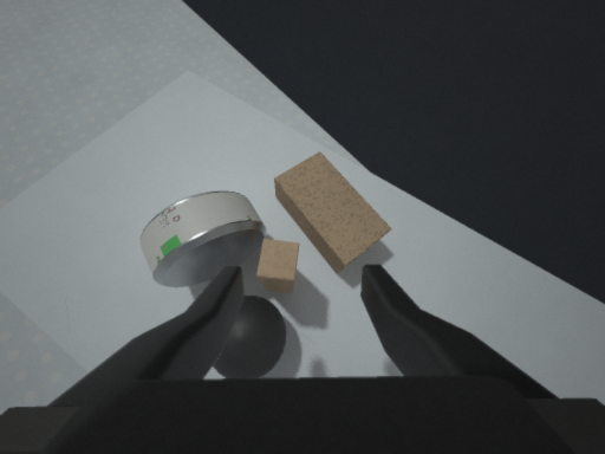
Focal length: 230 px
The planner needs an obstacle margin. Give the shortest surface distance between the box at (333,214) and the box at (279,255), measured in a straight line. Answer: 2.7 cm
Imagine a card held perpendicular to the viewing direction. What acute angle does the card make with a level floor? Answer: 22 degrees
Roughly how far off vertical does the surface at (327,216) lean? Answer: 90 degrees
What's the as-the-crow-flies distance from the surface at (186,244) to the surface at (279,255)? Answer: 5.5 cm
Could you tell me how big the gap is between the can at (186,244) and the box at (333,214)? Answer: 3.2 cm
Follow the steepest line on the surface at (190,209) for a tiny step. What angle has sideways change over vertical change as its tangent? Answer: 85 degrees
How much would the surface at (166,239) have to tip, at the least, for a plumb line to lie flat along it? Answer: 67 degrees
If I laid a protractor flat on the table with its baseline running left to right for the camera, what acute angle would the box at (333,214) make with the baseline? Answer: 53 degrees
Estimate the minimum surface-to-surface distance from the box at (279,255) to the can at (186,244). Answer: 1.4 cm
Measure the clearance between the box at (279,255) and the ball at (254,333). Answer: 0.8 cm
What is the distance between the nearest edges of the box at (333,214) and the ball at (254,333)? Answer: 6.2 cm
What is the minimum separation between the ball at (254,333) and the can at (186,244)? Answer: 2.9 cm
